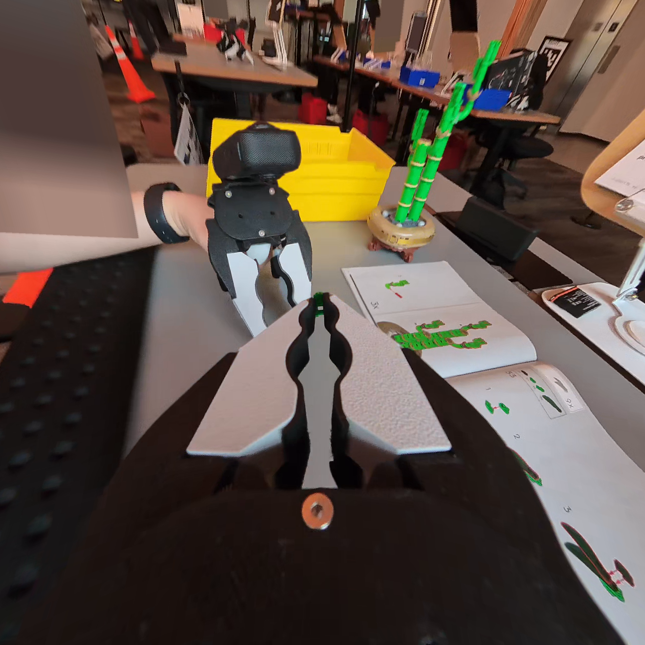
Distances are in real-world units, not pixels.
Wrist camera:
the spot at pixel (129, 601) distance from the spot at pixel (627, 12)	8.26 metres
the spot at pixel (563, 28) compared to the spot at pixel (65, 558), nearer	The spot at pixel (65, 558)
the spot at pixel (287, 12) depth from viewpoint	4.36 metres
estimated depth of the spot at pixel (171, 5)	4.57 metres
